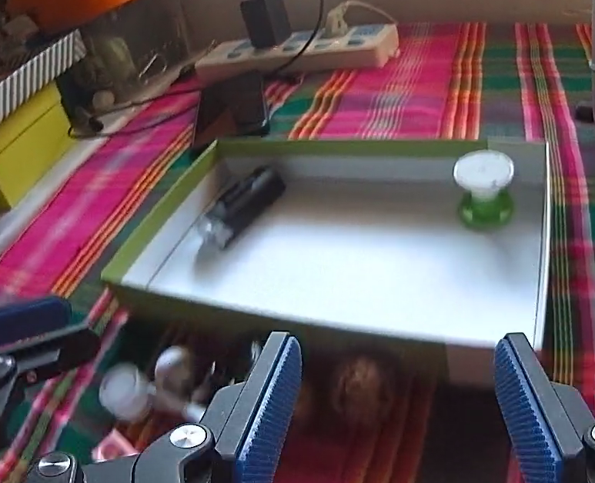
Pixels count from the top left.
Input: Hey, which is nearer the camera, pixel <168, 464> or pixel <269, 282>?
Output: Pixel <168, 464>.
Input: Hey, which is nearer the camera, pixel <59, 306> or pixel <421, 48>?
Output: Pixel <59, 306>.
Input: Hey, which is nearer the camera, pixel <185, 176> or pixel <203, 371>?
Output: Pixel <203, 371>.
Input: Find the distance between pixel <378, 466> and pixel <185, 176>.
Output: Approximately 234 mm.
Input: Depth estimate for pixel <378, 466>, please.
Output: Approximately 180 mm.
